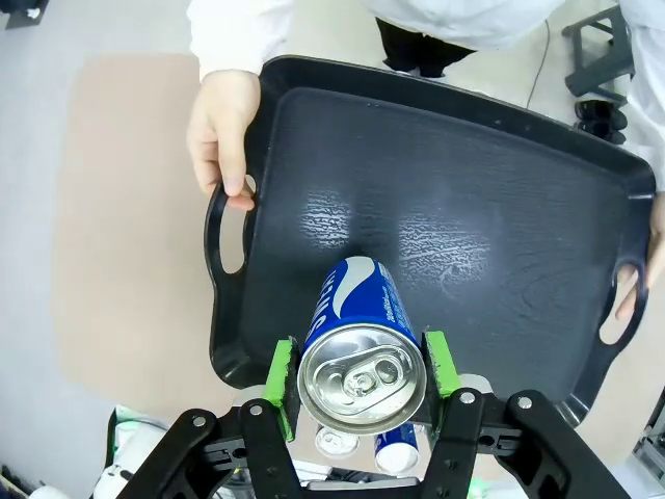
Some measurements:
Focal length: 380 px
Q: is the spot at pixel column 563, row 55 further away than 300 cm from cam
A: No.
Q: how far the spot at pixel column 563, row 55 from the spot at pixel column 71, row 461
Report lengths in centimeters.
A: Roughly 344.7 cm.
Q: please estimate depth for the spot at pixel column 270, row 173
Report lengths in centimeters.
A: Roughly 31.1 cm.
Q: Pick the nearer of the spot at pixel column 591, row 461 and the spot at pixel column 102, row 362.
A: The spot at pixel column 591, row 461.
Q: Which is more close to camera, the spot at pixel column 47, row 470 or the spot at pixel column 447, row 480?
A: The spot at pixel column 447, row 480.
Q: Tell me the distance from the camera to the spot at pixel column 71, row 461. Report lengths in centimeters.
A: Roughly 172.7 cm.
Q: Any idea how far the spot at pixel column 591, row 461 is from the spot at pixel column 270, row 173, in centimeters?
A: Roughly 29.5 cm.
